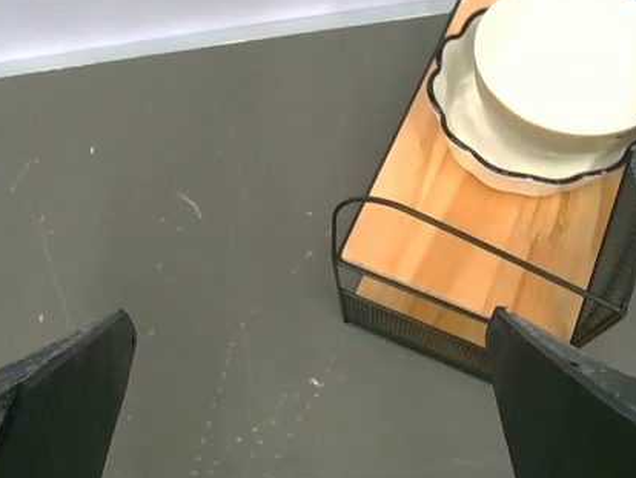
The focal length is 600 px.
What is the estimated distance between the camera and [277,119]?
646mm

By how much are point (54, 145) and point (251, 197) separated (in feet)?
0.769

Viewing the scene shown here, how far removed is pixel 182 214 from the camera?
0.611 m

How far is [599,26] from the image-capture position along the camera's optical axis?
0.358 meters

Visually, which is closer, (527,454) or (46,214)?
(527,454)

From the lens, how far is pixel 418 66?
0.657 meters

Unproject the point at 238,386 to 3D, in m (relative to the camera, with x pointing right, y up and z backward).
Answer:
(-0.071, -0.132, -0.537)

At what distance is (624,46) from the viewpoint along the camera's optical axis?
35.1cm

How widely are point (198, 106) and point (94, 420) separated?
1.886 ft

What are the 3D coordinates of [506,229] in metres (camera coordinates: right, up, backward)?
(0.123, 0.006, -0.392)

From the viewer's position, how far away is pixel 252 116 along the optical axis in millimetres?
651

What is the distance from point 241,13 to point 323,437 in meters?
0.476

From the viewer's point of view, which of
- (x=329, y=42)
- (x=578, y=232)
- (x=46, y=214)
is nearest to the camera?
(x=578, y=232)

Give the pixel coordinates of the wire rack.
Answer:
(509, 252)

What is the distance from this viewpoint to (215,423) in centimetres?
52.7

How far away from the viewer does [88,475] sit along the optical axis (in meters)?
0.121

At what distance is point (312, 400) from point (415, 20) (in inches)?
17.14

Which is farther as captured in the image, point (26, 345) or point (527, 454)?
point (26, 345)
